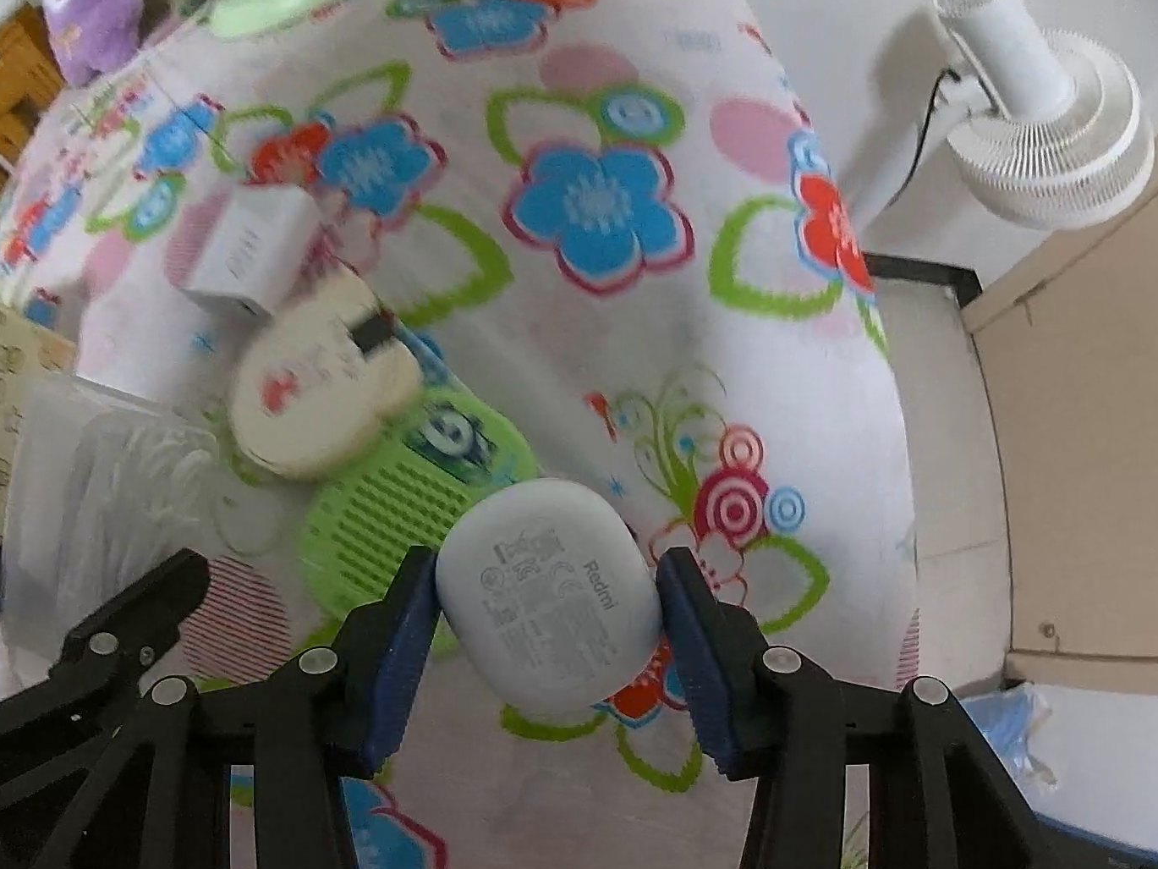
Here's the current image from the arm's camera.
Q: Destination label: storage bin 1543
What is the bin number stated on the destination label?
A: Bin 1543
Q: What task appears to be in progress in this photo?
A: A gripper appears to be picking up or holding a small, rounded white case above a bed or table covered with patterned fabric.
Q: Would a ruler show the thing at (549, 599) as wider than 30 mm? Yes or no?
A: Yes
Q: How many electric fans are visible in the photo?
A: There is one electric fan visible.
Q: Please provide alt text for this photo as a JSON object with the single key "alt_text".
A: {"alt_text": "A black gripper holds a rounded white Redmi case above a floral cloth on which several small objects lie."}
